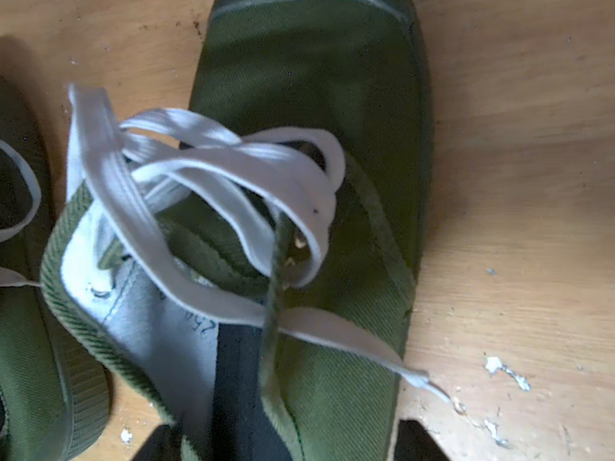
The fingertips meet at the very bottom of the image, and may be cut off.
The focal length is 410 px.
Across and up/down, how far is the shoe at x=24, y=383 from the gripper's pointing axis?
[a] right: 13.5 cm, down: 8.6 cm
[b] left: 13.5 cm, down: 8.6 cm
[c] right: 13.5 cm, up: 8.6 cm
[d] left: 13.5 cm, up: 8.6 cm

b

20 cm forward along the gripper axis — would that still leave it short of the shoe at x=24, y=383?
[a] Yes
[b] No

b

